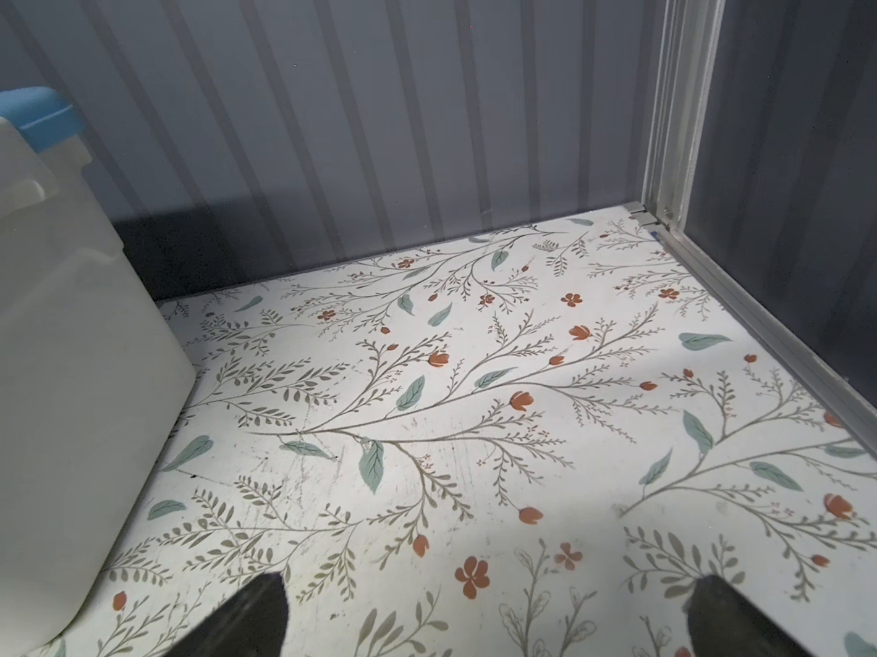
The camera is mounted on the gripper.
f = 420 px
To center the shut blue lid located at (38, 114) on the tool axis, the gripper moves 21.3 cm left and 9.7 cm up.
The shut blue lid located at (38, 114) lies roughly 28.8 cm from the fingertips.
